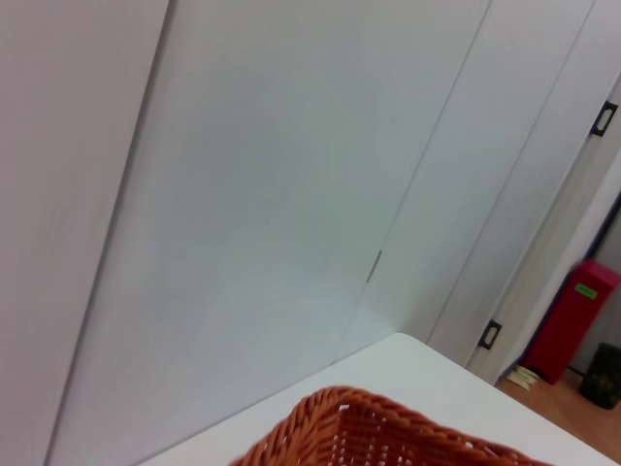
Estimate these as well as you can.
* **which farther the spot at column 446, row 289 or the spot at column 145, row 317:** the spot at column 446, row 289
